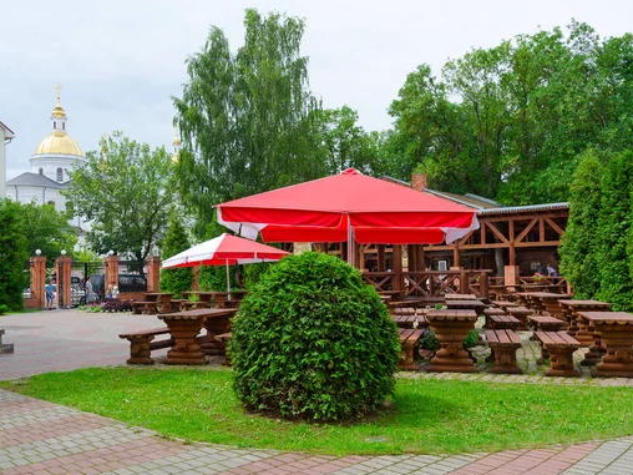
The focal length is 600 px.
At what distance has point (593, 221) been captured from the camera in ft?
62.4

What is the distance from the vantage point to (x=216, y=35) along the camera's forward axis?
95.3 ft

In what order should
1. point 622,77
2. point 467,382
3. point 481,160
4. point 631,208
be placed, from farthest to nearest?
point 481,160, point 622,77, point 631,208, point 467,382

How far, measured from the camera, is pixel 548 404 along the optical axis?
18.2 feet

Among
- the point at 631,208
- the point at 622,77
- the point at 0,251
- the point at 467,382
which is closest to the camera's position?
the point at 467,382

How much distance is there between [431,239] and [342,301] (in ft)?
19.1

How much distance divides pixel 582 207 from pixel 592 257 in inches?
69.1

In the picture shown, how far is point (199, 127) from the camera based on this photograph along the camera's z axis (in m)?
28.5

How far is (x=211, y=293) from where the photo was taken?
19.0m

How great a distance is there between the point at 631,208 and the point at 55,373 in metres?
16.1

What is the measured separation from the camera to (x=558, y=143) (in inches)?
1339

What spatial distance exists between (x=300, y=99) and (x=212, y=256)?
16079mm

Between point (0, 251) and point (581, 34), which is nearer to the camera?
point (0, 251)

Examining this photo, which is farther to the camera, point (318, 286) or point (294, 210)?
point (294, 210)

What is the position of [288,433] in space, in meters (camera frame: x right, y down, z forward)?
(-0.22, 1.55, 4.75)

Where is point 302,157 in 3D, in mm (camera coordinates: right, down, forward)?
(-672, -3752, 28326)

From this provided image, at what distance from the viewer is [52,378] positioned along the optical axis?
7.81 m

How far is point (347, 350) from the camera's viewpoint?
5001mm

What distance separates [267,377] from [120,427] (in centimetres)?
132

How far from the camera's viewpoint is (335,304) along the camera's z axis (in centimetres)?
516

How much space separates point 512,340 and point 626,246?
1237cm

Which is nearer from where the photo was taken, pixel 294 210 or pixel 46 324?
pixel 294 210

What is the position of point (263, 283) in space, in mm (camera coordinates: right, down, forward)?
(-486, 423, 5525)
